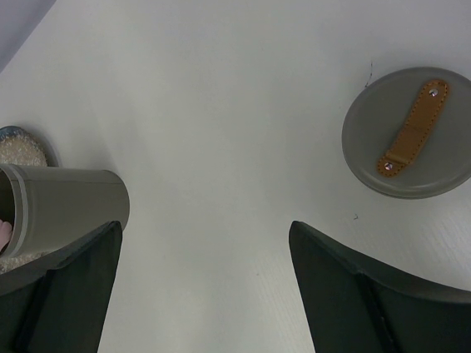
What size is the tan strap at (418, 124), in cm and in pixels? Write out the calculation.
Real span ≈ 8.2 cm
Opposite edges: (387, 176), (444, 81)
Span in the image = √((444 - 387)² + (176 - 81)²) = 111 px
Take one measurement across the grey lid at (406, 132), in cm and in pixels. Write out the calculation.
Real span ≈ 10.5 cm
Opposite edges: (406, 69), (406, 197)
Span in the image = 197 - 69 = 128 px
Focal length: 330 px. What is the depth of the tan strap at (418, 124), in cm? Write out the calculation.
Depth = focal length × real span / span in the image = 330 × 8.2 / 111 = 24.4 cm
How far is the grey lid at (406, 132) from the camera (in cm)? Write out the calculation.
Depth = focal length × real span / span in the image = 330 × 10.5 / 128 = 27.1 cm
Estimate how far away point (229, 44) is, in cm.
37.2
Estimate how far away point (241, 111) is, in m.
0.363
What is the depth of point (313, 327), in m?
0.119
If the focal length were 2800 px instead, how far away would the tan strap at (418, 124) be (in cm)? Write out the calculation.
Depth = focal length × real span / span in the image = 2800 × 8.2 / 111 = 206.8 cm
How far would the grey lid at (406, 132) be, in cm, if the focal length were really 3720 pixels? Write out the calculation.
Depth = focal length × real span / span in the image = 3720 × 10.5 / 128 = 305.2 cm
